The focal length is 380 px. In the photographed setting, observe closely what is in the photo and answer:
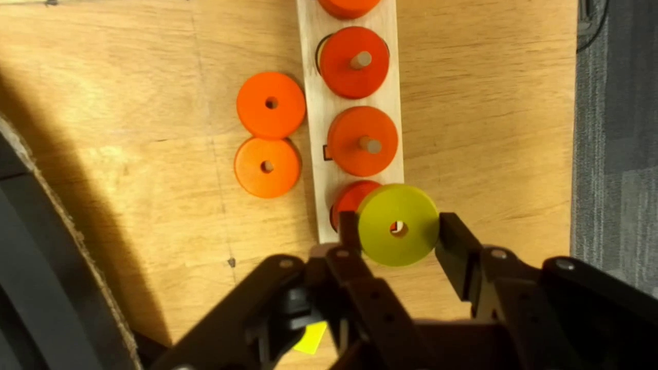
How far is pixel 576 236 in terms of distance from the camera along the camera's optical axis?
1.30 m

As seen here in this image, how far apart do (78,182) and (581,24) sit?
55.56 inches

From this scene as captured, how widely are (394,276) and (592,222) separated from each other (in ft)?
4.46

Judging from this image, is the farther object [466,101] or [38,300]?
[466,101]

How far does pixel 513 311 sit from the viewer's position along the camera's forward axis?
9.1cm

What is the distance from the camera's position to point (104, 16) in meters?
0.20

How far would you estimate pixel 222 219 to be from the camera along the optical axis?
0.23 m

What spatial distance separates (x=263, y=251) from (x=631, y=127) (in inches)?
58.20

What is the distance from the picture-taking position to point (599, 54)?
119.1cm

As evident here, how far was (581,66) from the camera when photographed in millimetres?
1190

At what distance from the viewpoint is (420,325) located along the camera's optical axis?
96 millimetres

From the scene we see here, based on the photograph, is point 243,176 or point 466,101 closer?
point 243,176

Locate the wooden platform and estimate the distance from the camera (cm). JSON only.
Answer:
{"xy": [320, 180], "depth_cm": 21.8}

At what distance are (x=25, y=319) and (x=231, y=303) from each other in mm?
137

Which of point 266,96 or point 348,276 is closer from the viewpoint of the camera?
point 348,276

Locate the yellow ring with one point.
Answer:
(396, 248)

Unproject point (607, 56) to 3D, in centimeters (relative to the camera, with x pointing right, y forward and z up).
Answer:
(87.7, 119.7, 41.5)

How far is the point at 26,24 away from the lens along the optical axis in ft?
0.64

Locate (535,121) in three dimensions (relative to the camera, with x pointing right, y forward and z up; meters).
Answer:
(0.132, 0.243, 0.043)
